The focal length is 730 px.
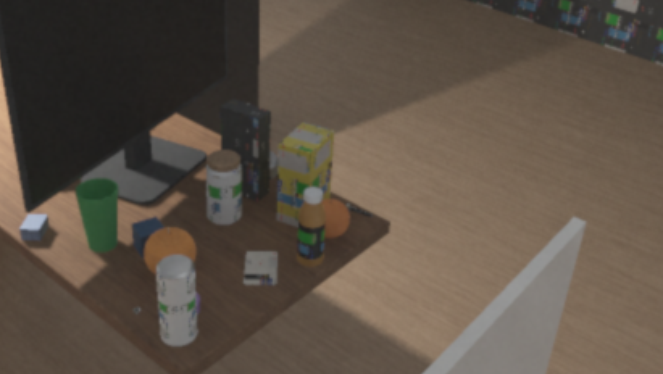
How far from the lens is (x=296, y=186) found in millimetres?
1312

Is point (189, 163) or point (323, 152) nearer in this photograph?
point (323, 152)

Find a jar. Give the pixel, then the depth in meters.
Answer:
(223, 187), 1.301 meters

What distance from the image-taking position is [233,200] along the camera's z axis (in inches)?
52.13

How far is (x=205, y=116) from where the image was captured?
2698 mm

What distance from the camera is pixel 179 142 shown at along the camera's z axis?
1.593 metres

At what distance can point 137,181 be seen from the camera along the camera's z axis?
4.723 ft

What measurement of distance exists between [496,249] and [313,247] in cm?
146.5

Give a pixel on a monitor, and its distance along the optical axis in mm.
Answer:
[113, 60], 1288 mm

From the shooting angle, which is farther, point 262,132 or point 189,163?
point 189,163

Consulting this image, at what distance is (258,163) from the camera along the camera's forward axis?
4.508 feet

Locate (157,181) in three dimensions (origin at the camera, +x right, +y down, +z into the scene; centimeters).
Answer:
(-34.3, -1.2, 144.3)

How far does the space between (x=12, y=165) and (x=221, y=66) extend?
485 millimetres

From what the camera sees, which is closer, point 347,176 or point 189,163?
point 189,163

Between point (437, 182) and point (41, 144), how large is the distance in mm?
1949

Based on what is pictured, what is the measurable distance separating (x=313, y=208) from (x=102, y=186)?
0.368m

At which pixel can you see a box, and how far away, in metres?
(304, 168), 1.285 metres

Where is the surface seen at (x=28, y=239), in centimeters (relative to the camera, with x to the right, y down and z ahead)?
(-52.7, 9.0, 128.4)

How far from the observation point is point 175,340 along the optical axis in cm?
108.7

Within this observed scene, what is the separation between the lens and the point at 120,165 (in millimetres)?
1485
